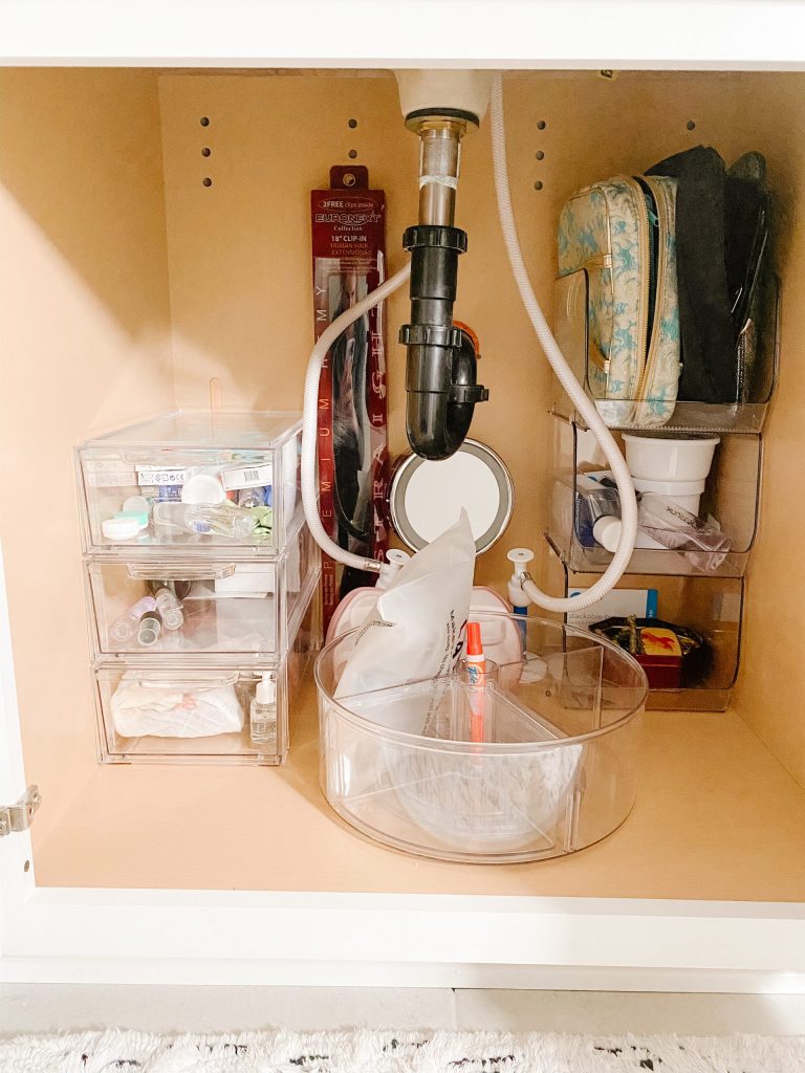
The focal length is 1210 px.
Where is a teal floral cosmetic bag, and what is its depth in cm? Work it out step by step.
Location: (627, 296)
Endpoints: (618, 175), (639, 426)
Size in the image = √((639 - 618)² + (426 - 175)²) = 252 px
Real size ≈ 23.3 cm
Depth = focal length · real size / size in the image = 1210 · 23.3 / 252 = 111.9 cm
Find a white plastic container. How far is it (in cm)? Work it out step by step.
Location: (669, 457)
Endpoints: (626, 455), (712, 458)
Size in the image = √((712 - 626)² + (458 - 455)²) = 86 px
Real size ≈ 8.4 cm
Depth = focal length · real size / size in the image = 1210 · 8.4 / 86 = 118.2 cm
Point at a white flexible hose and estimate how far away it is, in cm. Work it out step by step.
Location: (568, 388)
Endpoints: (495, 79), (607, 589)
Size in the image = √((607 - 495)² + (589 - 79)²) = 522 px
Real size ≈ 48.2 cm
Depth = focal length · real size / size in the image = 1210 · 48.2 / 522 = 111.7 cm
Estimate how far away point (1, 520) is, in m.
0.924
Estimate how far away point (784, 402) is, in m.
1.125
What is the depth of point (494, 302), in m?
1.301
